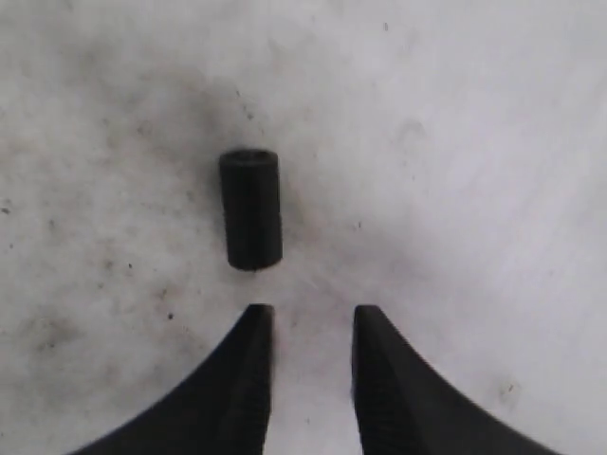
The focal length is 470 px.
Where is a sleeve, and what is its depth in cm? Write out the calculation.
Pixel: (251, 210)
Opposite edges: (247, 149), (256, 269)
Size in pixels = sqrt((256 - 247)^2 + (269 - 149)^2) = 120 px
True size ≈ 3.8 cm
Distance = focal length * true size / size in pixels = 470 * 3.8 / 120 = 14.9 cm
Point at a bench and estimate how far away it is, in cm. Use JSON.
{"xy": [456, 142], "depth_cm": 18.9}
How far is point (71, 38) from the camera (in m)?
0.119
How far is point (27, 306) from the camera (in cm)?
13.2
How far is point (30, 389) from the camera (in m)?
0.139
